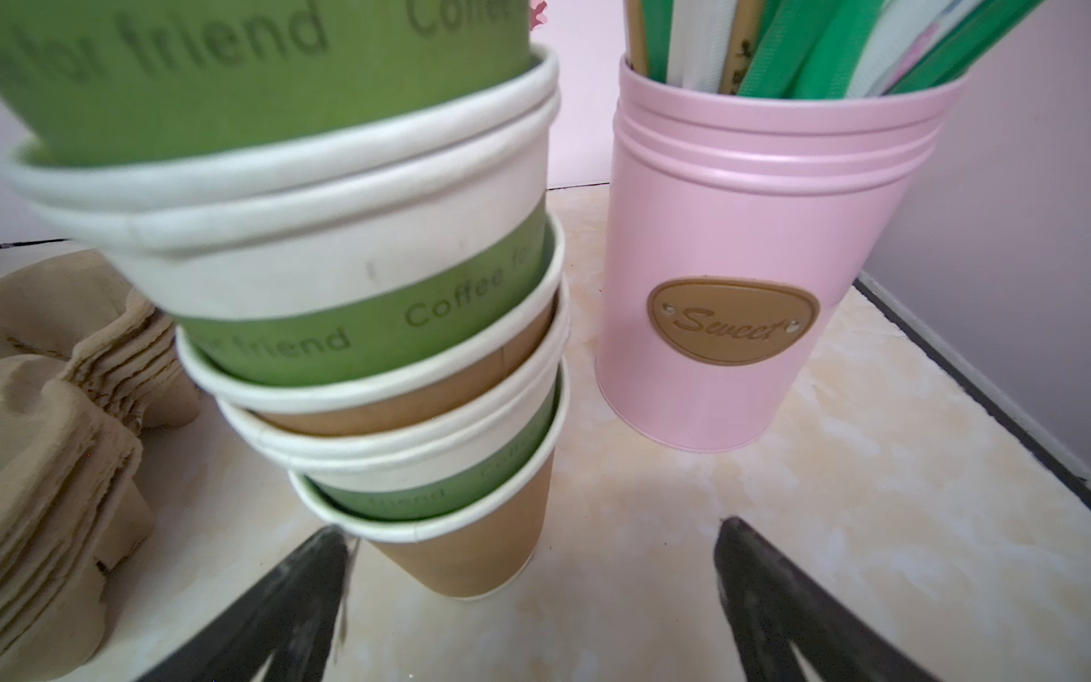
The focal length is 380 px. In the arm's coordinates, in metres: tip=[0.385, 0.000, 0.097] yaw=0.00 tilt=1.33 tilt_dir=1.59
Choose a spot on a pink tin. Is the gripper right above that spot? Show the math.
Pink tin: at (737, 283)
Spot straight below the gripper: (543, 637)
Gap right in the picture: about 0.074 m
Gap up in the picture: about 0.067 m
Picture right, in the arm's axes = (cos(yaw), sin(yaw)) = (cos(0.00), sin(0.00)) = (1.000, 0.000)
Picture up, in the arm's axes = (-sin(yaw), cos(yaw)) = (0.000, 1.000)
Move = gap right * picture right + gap up * picture up = 0.074 * (1.000, 0.000) + 0.067 * (0.000, 1.000) = (0.074, 0.067) m
Target = tip + move = (0.385, 0.000) + (0.074, 0.067) = (0.459, 0.067) m
Distance to move = sqrt(0.074^2 + 0.067^2) = 0.100 m
Lined up (within 0.02 m)? 0.100 >= 0.02, so no
